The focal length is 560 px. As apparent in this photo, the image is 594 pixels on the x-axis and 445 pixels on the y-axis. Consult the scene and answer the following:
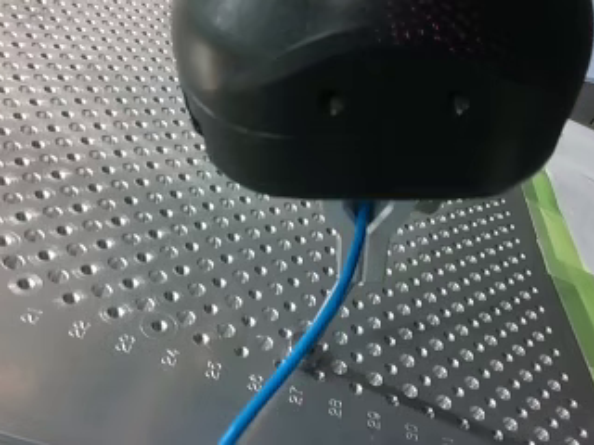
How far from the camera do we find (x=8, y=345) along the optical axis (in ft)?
0.75

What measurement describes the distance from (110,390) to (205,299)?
6.9 centimetres

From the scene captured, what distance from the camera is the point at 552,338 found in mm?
370

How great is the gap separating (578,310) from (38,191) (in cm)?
36.8

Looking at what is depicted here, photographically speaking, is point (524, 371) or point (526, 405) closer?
point (526, 405)

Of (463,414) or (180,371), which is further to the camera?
(463,414)

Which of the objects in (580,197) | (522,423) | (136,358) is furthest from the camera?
(580,197)

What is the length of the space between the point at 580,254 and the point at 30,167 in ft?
1.41

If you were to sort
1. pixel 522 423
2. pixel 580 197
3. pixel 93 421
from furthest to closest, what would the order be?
pixel 580 197 > pixel 522 423 > pixel 93 421

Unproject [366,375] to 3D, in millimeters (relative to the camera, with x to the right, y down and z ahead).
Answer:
(35, 78, 284)

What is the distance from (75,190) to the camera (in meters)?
0.31

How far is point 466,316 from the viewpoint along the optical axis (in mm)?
353

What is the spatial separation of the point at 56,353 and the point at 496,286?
0.943 ft

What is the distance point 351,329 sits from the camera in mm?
310

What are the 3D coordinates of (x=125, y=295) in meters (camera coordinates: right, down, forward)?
(-0.081, 0.035, 0.268)

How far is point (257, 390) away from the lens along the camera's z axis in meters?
0.25

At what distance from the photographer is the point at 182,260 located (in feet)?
0.98

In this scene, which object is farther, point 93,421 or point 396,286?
point 396,286

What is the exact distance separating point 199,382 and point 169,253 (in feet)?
0.27

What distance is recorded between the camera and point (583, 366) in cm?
35.9

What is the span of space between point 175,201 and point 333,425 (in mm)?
160

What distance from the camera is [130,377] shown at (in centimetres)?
23.6

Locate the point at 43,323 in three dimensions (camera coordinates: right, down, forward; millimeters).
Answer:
(-106, 43, 242)
